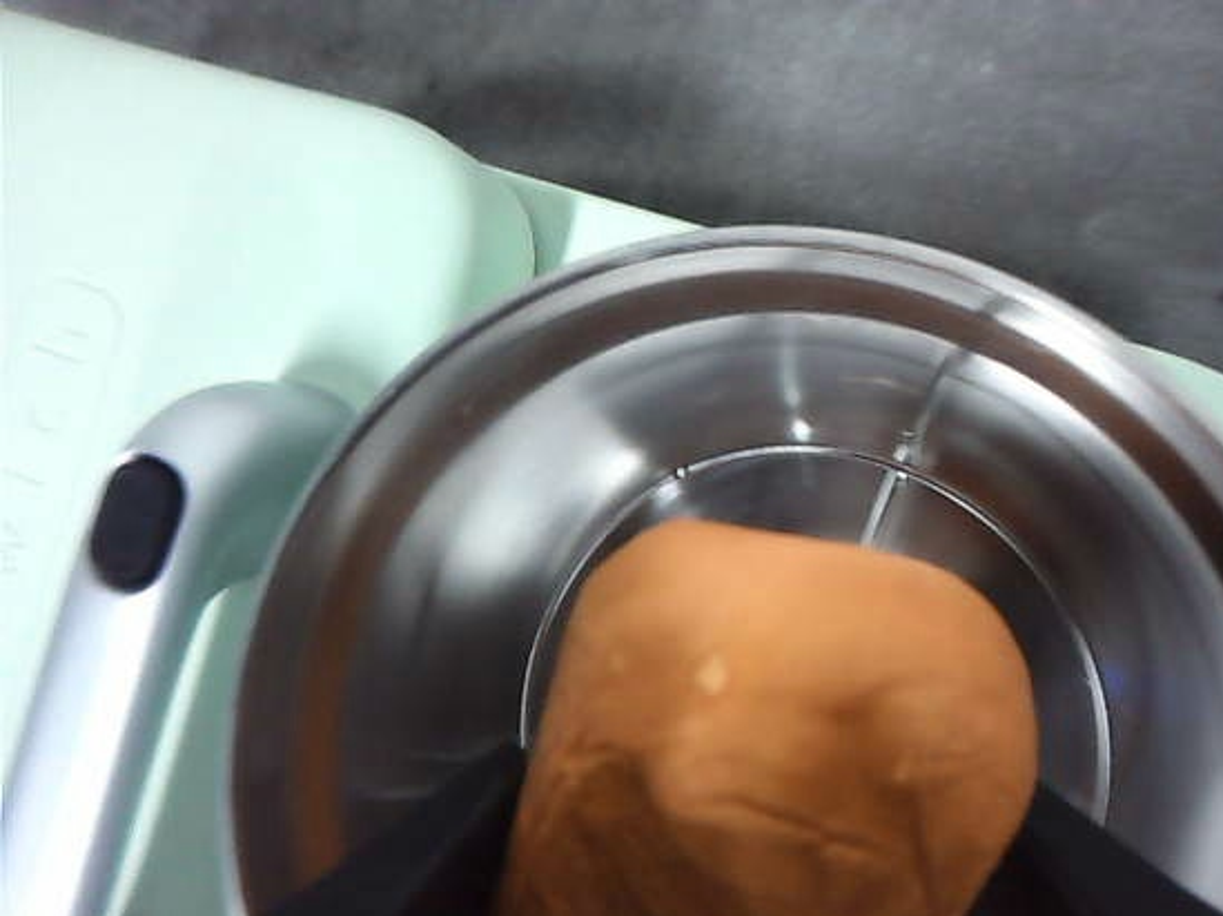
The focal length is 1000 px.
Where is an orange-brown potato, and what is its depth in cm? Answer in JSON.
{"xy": [780, 785], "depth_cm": 8.4}
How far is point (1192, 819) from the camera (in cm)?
13.2
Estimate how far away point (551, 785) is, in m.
0.09
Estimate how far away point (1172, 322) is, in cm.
25.6
